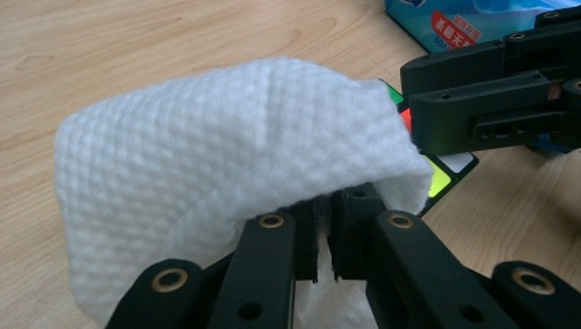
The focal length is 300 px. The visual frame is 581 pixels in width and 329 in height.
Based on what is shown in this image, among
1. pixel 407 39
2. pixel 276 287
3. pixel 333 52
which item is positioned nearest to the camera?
pixel 276 287

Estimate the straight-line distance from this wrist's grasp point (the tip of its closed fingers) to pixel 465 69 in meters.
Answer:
0.080

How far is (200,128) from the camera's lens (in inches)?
3.02

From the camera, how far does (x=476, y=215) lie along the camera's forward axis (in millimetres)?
172

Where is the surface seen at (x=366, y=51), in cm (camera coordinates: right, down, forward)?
(6.3, -9.4, 24.7)

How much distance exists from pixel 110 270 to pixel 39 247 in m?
0.061

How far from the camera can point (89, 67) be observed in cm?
19.0

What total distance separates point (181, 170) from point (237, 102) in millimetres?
25

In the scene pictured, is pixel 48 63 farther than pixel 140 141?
Yes

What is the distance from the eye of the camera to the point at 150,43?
0.212 m

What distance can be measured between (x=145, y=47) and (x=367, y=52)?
170 millimetres

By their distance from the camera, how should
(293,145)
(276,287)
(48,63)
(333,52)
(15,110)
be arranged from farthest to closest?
(333,52) → (48,63) → (15,110) → (293,145) → (276,287)

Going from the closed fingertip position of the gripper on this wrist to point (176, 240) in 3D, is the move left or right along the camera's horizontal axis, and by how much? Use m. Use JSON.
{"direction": "left", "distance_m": 0.044}

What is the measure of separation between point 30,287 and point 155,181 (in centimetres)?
8.8

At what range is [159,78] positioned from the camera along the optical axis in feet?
0.635

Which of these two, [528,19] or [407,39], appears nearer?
[528,19]

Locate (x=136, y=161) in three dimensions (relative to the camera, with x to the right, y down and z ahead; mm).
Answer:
(-43, -1, 83)

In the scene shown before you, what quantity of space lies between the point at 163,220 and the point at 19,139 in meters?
0.127

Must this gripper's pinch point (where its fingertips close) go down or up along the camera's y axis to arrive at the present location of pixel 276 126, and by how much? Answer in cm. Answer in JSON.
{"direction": "up", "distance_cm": 1.7}

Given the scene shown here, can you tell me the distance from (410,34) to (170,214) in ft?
0.885

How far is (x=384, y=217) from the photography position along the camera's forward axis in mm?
69

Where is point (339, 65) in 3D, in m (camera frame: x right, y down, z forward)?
(0.038, -0.077, 0.230)

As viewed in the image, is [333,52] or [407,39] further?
[407,39]

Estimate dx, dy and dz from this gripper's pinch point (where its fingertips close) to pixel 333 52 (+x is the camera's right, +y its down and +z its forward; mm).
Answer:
(25, -97, 124)

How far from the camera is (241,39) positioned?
0.230 meters

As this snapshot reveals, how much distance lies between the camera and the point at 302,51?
9.18 inches

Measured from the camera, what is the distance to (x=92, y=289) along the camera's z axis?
95 mm
